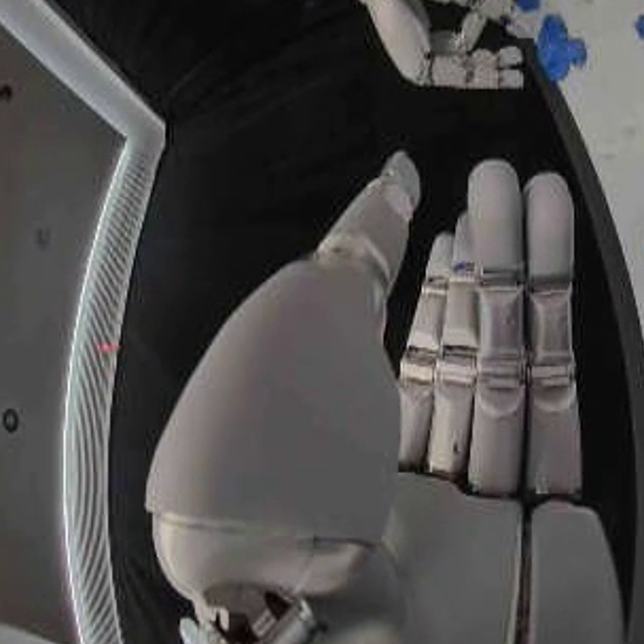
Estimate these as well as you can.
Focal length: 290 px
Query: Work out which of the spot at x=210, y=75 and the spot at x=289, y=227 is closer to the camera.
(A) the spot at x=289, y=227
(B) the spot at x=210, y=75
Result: A
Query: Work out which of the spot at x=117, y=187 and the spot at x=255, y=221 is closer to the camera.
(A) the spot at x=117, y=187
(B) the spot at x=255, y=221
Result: B
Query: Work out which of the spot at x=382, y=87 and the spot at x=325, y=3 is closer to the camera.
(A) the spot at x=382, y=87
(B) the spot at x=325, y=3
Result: A
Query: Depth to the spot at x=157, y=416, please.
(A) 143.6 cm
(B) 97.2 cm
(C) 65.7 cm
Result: B
